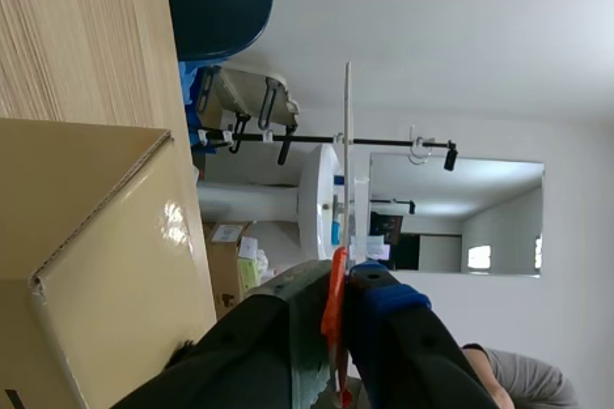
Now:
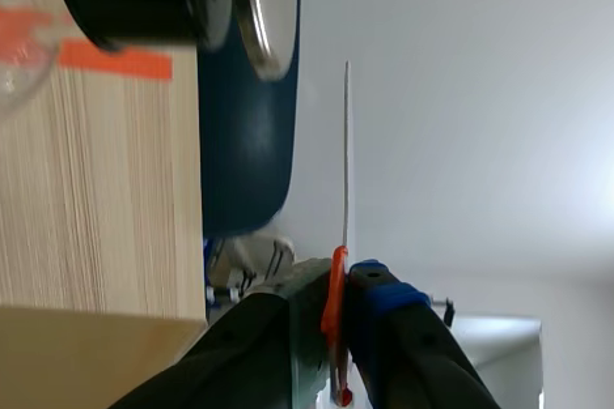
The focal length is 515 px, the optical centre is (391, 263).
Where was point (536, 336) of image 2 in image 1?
[538, 180]
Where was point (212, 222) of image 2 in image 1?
[186, 39]
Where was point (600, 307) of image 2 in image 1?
[606, 151]
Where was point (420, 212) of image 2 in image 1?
[422, 44]
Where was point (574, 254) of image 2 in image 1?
[585, 92]
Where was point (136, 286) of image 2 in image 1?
[102, 108]
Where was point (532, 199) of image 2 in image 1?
[545, 28]
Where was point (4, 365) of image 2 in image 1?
out of view
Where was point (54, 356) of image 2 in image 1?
out of view
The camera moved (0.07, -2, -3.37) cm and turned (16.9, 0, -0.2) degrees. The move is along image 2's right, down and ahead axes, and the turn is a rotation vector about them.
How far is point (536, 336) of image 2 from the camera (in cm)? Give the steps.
Same point in image 1: (538, 180)
Lens distortion: small
Without the rotation = (538, 180) rotated by (-16.9, 0, 0.2) degrees = (538, 334)
Shift in x = 538 - 536 = 2 px, too small to triangulate
Depth: about 256.5 cm
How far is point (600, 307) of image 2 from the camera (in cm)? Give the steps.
Same point in image 1: (606, 151)
Lens distortion: small
Without the rotation = (606, 151) rotated by (-16.9, 0, 0.2) degrees = (602, 305)
Shift in x = 602 - 600 = 2 px, too small to triangulate
Depth: about 256.9 cm
